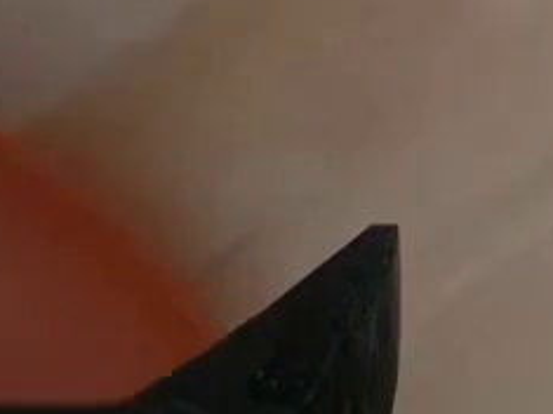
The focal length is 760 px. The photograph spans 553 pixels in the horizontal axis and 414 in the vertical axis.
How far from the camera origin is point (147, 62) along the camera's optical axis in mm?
159

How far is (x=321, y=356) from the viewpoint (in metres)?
0.069

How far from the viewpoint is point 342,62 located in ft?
0.542

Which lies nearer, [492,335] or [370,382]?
[370,382]

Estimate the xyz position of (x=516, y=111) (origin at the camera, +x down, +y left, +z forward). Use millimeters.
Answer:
(-22, -57, 174)

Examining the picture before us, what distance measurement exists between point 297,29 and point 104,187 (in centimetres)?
5.1

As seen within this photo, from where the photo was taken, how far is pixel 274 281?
0.178 m

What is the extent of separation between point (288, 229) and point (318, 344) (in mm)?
104

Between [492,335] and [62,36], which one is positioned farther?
[492,335]

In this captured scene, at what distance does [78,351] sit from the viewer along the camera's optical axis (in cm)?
17.4

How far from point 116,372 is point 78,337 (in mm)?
12

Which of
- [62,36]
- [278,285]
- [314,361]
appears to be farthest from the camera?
[278,285]

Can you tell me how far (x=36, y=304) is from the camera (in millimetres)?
170

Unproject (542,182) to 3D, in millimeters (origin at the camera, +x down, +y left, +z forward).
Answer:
(-6, -65, 181)

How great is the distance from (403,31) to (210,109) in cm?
4.5

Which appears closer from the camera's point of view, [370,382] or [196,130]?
[370,382]

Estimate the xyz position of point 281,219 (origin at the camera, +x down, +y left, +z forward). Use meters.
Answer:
(0.003, -0.002, 0.174)

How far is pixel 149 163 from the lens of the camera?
6.53 inches

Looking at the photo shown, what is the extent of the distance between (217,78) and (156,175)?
24 mm

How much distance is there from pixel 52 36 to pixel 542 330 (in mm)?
135

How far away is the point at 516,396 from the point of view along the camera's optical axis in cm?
19.9

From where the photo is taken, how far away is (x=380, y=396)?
0.297 feet

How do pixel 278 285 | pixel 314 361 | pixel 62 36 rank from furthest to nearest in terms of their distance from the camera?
pixel 278 285
pixel 62 36
pixel 314 361
